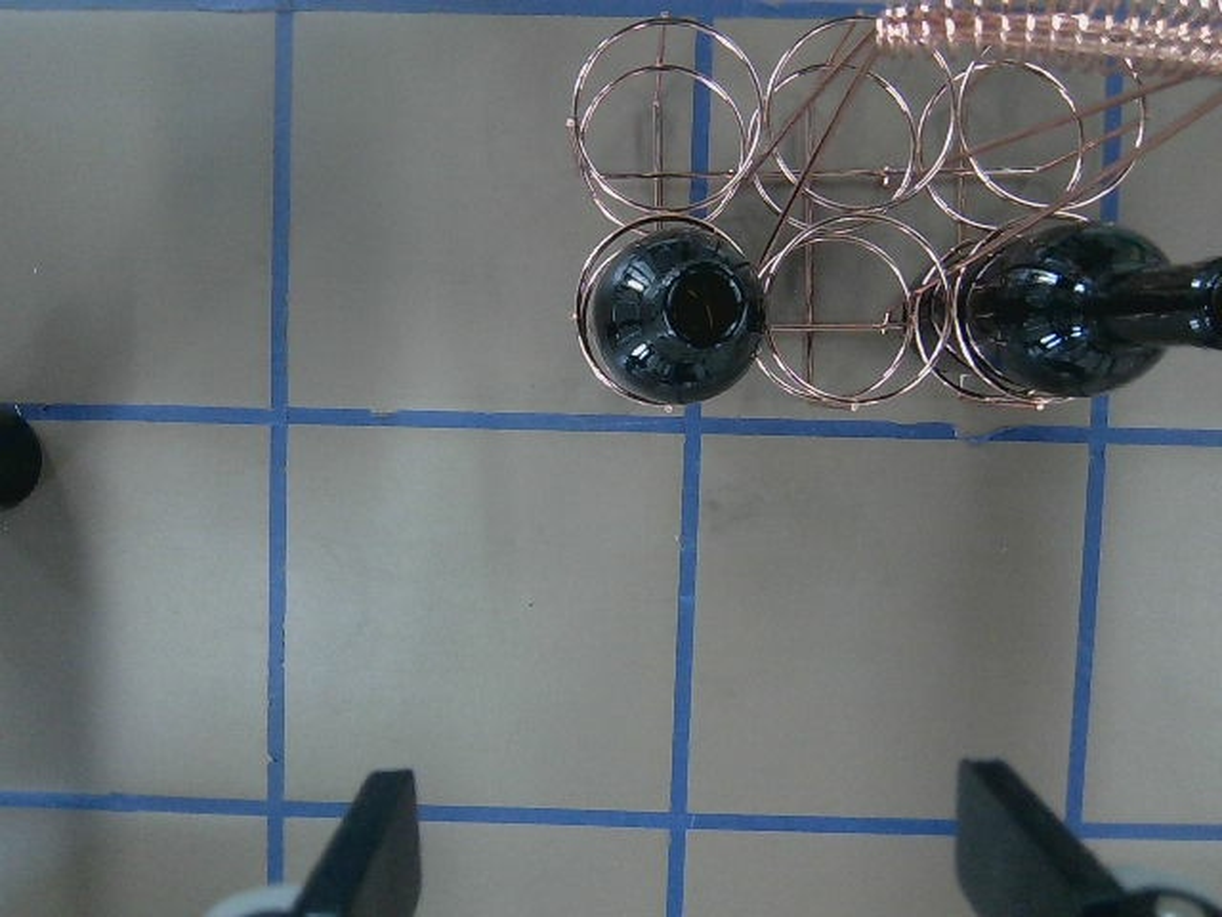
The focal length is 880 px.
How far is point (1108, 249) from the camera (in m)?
0.340
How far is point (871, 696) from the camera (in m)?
0.525
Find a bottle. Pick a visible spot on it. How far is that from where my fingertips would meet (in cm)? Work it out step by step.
Where the fingertips would meet: at (682, 785), depth ≈ 16.0 cm
Bottle: at (1079, 304), depth ≈ 33.5 cm
Ahead = object depth - fingertip depth = 33.5 - 16.0 = 17.5 cm
Right of the fingertips ≈ 16.3 cm
Down from the fingertips ≈ -11.6 cm
Straight-line distance = sqrt(ahead^2 + right^2 + down^2) = sqrt(17.5^2 + 16.3^2 + (-11.6)^2) = 26.6 cm
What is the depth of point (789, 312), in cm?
51.0
